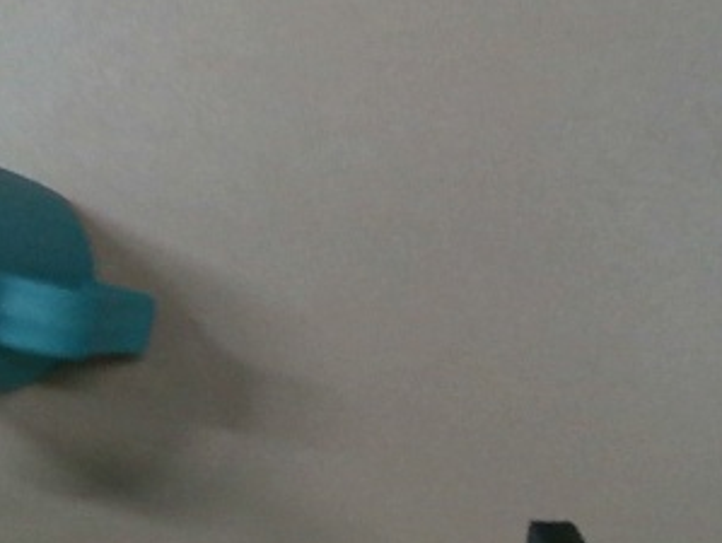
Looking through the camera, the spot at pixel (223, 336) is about twelve inches away.
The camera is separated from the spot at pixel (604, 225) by twelve inches.
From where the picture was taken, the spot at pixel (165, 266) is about twelve inches away.
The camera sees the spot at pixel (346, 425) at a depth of twelve inches.
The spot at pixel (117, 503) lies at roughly twelve inches from the camera.
